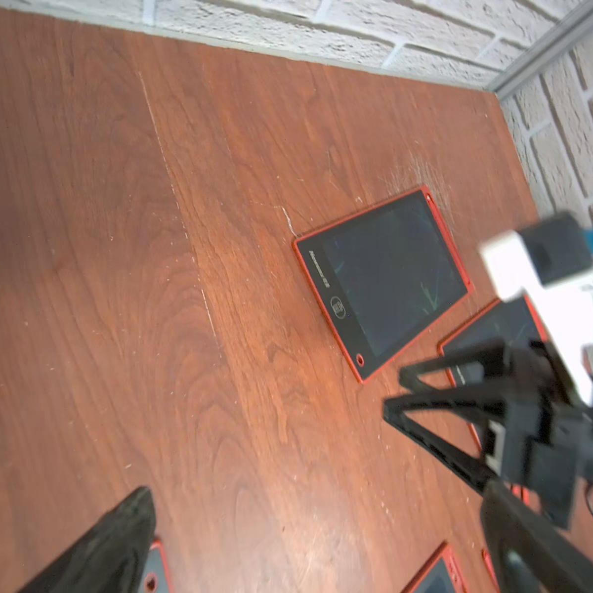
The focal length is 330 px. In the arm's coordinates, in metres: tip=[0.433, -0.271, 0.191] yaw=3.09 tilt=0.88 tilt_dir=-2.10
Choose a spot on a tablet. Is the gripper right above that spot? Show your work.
Tablet: pixel (383, 268)
Going straight down, the gripper lands at: (204, 442)
Offset right in the picture ≈ 0.168 m
Offset up in the picture ≈ 0.157 m
Picture right, in the arm's axes = (cos(yaw), sin(yaw)) = (cos(3.09), sin(3.09)) = (-0.999, 0.052)
Picture up, in the arm's axes = (-sin(yaw), cos(yaw)) = (-0.052, -0.999)
Move = offset right × picture right + offset up × picture up = 0.168 × (-0.999, 0.052) + 0.157 × (-0.052, -0.999) = (-0.176, -0.148) m
Goal = tip + move = (0.433, -0.271) + (-0.176, -0.148) = (0.257, -0.419) m
Length of the move = √((-0.176)² + (-0.148)²) = 0.230 m
Lined up (within 0.02 m)? 0.230 ≥ 0.02, so no
